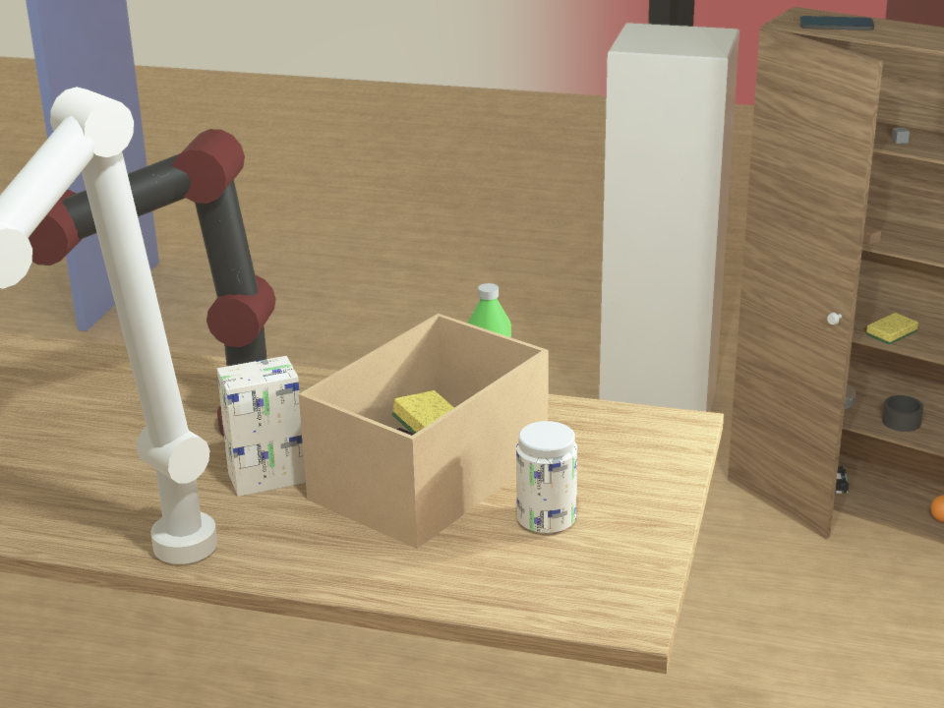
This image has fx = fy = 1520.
Between the box @ [262, 425] and the jar @ [546, 477], the distance is 0.4 metres.
The image puts the box @ [262, 425] at a depth of 2.1 metres.
The Euclidean distance from pixel [485, 460] to pixel [622, 87] measures 1.8 metres.
In this image, the depth of the jar @ [546, 477] is roughly 2.0 metres.
Pixel [622, 87] lies at roughly 3.7 metres from the camera.
Of the two, pixel [485, 460] and pixel [505, 652], the farther is pixel [505, 652].
